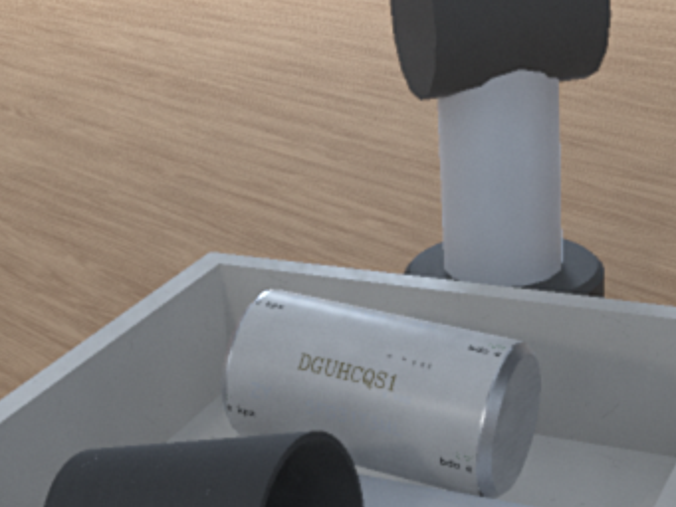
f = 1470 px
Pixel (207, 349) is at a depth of 780 millimeters.
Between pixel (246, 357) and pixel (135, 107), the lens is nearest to pixel (246, 357).
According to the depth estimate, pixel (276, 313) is 621 millimeters from the camera.
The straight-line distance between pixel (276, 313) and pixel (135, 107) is 783 millimeters.
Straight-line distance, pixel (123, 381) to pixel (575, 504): 221 millimeters.
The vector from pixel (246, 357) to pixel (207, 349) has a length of 168 millimeters.
